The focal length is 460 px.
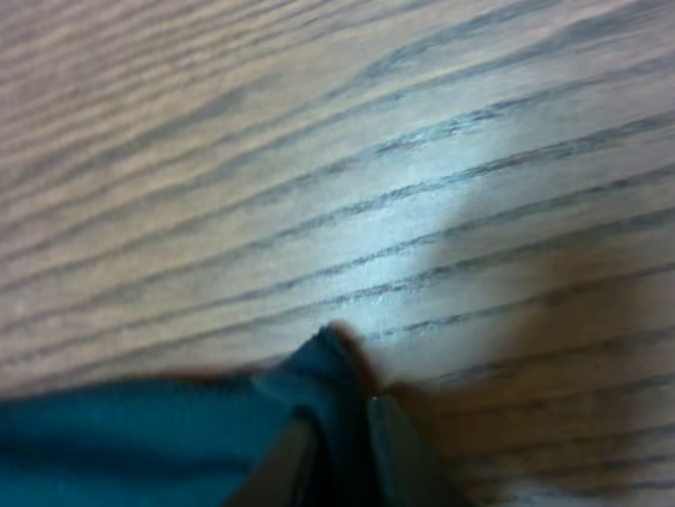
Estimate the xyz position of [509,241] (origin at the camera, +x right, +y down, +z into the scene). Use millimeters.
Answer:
(37, -3, 98)

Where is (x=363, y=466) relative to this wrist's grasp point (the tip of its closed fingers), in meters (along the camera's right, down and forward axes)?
(0.004, 0.011, 0.003)

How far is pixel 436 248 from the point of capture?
10.2 cm

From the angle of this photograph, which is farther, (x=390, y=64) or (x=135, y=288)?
(x=135, y=288)

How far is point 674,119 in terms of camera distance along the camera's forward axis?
88 millimetres

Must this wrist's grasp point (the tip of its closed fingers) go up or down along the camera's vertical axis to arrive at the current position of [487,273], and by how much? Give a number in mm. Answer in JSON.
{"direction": "up", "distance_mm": 30}

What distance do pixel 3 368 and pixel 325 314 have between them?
0.104 meters

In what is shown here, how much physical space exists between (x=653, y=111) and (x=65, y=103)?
14.8 centimetres

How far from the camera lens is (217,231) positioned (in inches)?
4.64

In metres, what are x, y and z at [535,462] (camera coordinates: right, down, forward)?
(0.042, 0.045, 0.097)

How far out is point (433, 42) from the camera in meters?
0.102

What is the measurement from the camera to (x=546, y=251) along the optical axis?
0.096 metres

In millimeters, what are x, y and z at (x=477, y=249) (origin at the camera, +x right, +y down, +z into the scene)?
(31, -1, 99)

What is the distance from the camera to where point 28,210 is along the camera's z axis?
0.445 ft

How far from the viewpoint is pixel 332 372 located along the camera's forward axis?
0.347 ft

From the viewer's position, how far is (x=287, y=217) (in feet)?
0.368

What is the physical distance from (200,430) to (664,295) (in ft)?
0.363

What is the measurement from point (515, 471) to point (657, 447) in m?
0.028

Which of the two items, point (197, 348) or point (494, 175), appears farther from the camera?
point (197, 348)

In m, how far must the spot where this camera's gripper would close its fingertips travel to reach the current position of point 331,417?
0.005

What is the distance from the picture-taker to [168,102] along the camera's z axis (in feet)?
0.399

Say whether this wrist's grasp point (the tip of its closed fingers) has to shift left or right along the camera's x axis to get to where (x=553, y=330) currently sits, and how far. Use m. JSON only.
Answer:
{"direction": "right", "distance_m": 0.044}

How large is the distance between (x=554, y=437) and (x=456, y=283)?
38 millimetres

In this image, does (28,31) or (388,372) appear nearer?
(388,372)

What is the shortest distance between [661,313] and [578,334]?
0.053ft
